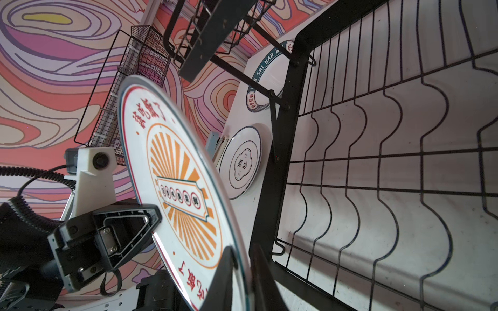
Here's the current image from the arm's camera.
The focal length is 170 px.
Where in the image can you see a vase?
No vase in view, so I can't say.
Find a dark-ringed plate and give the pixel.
(x=241, y=161)
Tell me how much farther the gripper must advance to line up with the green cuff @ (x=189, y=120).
I can't spot any green cuff.
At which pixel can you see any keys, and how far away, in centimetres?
I can't tell, because I don't see any keys.
